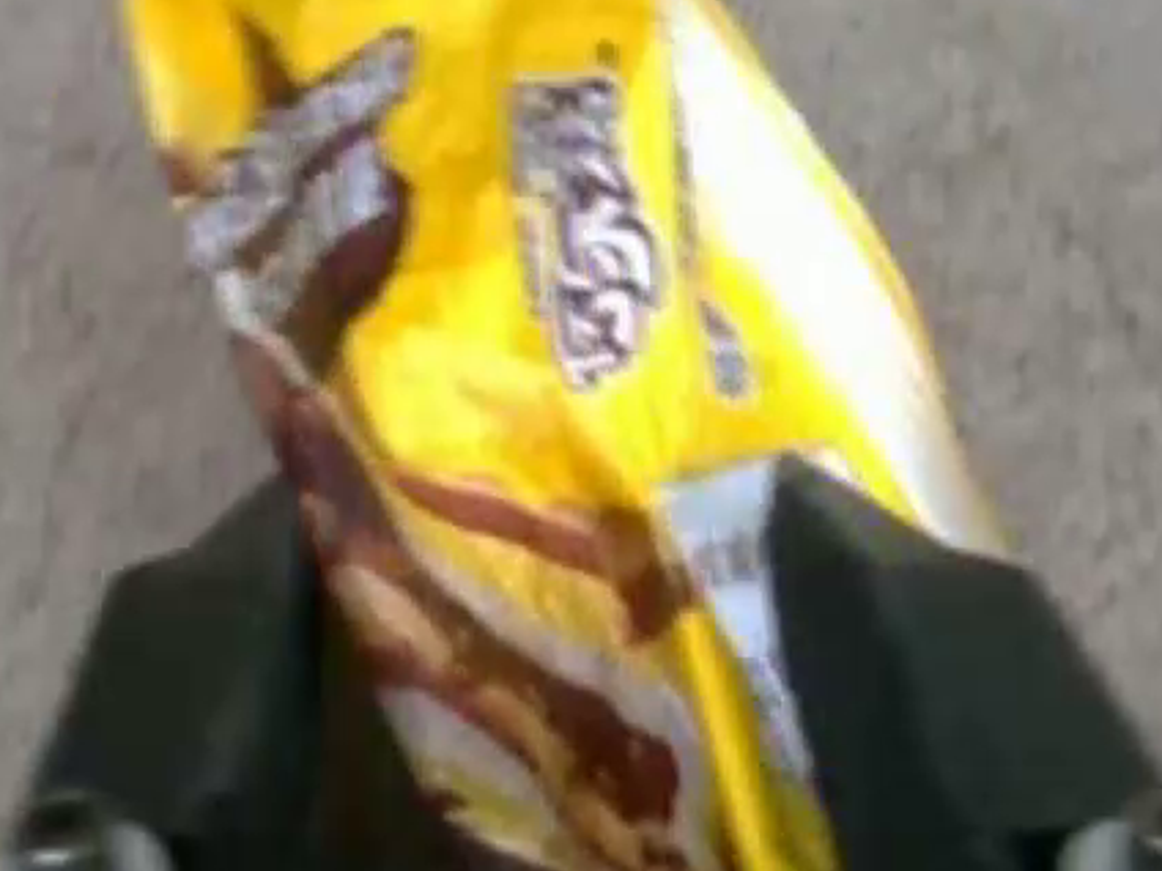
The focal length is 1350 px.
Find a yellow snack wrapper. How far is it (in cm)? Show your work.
Location: (538, 267)
Edges: (341, 614), (933, 367)
Span in the image = √((933 - 341)² + (614 - 367)²) = 641 px
Real span ≈ 5.7 cm
Distance = focal length × real span / span in the image = 1350 × 5.7 / 641 = 12.0 cm
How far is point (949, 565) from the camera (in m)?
0.102
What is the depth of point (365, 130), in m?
0.126
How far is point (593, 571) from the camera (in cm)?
11.4
